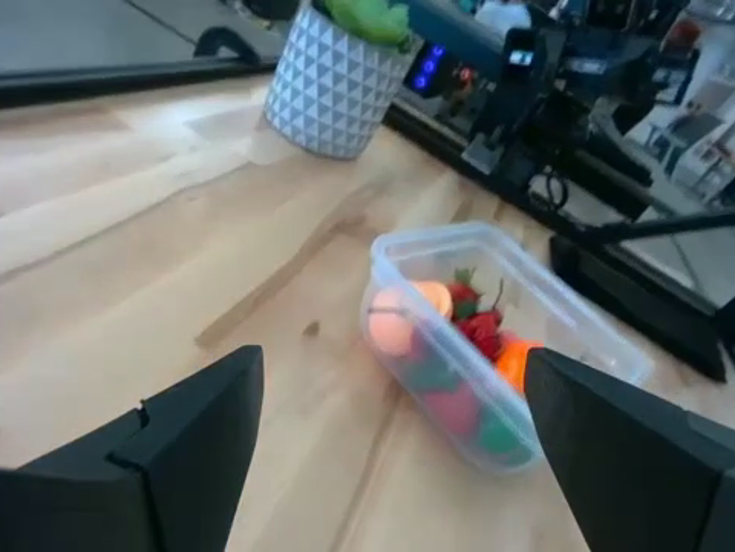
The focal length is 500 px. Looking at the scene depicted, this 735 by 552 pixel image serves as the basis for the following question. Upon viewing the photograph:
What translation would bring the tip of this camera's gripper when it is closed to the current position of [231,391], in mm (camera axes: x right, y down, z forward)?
(-30, -1, -26)

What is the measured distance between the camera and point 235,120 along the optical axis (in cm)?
43.1

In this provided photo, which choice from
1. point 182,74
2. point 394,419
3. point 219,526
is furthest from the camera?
point 182,74

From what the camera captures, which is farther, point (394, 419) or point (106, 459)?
point (394, 419)

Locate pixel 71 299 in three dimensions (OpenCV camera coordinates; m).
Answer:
(-0.151, 0.012, 0.247)

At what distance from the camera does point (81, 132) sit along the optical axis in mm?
338

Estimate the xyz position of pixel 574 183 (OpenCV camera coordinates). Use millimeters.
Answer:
(310, -139, 751)

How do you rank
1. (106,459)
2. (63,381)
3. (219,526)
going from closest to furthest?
(106,459) → (219,526) → (63,381)

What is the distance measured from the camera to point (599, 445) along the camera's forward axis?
8.1 centimetres

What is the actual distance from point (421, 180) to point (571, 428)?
1.435ft

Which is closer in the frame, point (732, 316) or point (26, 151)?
point (26, 151)

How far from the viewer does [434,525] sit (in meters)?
0.242

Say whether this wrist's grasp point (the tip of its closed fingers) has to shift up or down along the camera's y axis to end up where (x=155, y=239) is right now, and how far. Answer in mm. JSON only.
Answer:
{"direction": "up", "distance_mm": 42}

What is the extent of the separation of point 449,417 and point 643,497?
220 mm

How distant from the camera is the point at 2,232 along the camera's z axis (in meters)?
0.256

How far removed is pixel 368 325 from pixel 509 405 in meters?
0.099

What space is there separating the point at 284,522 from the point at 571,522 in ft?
0.534

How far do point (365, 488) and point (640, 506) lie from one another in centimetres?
18.7

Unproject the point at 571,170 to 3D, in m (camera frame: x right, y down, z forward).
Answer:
(0.303, -0.156, 0.746)

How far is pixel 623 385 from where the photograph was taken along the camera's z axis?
86 millimetres

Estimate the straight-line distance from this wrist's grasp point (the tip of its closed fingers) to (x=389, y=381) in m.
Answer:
0.193

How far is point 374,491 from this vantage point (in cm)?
24.1

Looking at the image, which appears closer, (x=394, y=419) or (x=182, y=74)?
(x=394, y=419)

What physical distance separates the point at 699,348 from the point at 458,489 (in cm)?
41.4

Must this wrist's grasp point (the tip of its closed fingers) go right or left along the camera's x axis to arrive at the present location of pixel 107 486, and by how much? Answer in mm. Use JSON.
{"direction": "left", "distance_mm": 33}

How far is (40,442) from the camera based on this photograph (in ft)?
0.646

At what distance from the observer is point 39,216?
0.896ft
